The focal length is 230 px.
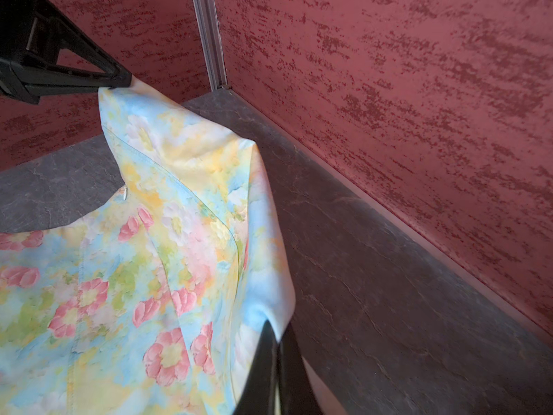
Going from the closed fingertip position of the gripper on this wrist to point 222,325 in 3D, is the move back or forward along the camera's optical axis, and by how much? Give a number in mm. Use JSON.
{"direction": "forward", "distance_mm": 134}

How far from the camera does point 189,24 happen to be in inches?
20.16

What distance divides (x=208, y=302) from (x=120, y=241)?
16.0 centimetres

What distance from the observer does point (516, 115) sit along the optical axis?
207 mm

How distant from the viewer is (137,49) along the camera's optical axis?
48.0cm

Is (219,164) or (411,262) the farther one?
(411,262)

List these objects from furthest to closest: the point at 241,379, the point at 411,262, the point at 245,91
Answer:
the point at 245,91 > the point at 411,262 > the point at 241,379

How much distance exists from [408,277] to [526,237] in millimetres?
120

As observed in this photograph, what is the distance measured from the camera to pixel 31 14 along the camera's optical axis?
17.8cm

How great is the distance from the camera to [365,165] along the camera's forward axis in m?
0.375

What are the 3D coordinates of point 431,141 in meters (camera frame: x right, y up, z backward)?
(0.181, 0.073, -0.275)

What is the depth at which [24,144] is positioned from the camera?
0.457 meters

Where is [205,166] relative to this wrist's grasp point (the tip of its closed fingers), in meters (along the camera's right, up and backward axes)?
(-0.062, 0.083, -0.114)

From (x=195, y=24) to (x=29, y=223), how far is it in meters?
0.487

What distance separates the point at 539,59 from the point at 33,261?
0.562m

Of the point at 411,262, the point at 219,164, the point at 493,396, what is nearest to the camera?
the point at 219,164

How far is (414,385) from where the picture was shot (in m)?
0.236

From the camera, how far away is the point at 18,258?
0.982 ft

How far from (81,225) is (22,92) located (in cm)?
18.8

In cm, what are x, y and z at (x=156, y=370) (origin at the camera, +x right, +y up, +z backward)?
(-12.0, -15.3, -23.5)

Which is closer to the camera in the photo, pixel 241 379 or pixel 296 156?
pixel 241 379

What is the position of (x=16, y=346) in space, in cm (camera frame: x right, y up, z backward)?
(-27.9, -13.9, -24.8)

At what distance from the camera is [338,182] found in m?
0.393

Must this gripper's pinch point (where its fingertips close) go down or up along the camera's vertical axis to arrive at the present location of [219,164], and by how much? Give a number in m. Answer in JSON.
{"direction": "up", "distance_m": 0.083}

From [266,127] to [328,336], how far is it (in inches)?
14.69

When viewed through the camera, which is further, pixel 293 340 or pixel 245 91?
pixel 245 91

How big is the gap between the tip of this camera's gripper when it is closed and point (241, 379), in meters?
0.034
